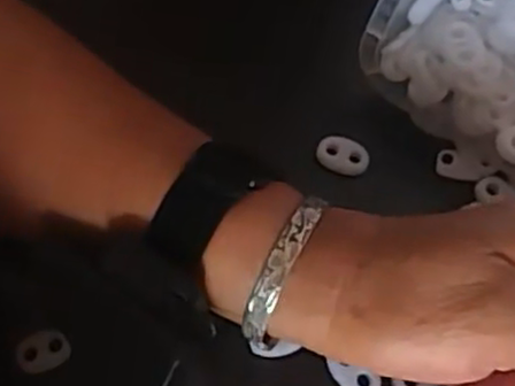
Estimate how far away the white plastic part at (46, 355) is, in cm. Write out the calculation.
Edge pixels: (14, 352), (71, 352)
Real size ≈ 2.2 cm
Size in pixels = 71 − 14 = 57 px
Focal length ≈ 760 px
Distance from the camera = focal length × real size ÷ size in pixels = 760 × 2.2 ÷ 57 = 29.3 cm
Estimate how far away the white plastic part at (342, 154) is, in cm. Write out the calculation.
Edge pixels: (315, 156), (369, 156)
Real size ≈ 2.4 cm
Size in pixels = 369 − 315 = 54 px
Distance from the camera = focal length × real size ÷ size in pixels = 760 × 2.4 ÷ 54 = 33.8 cm
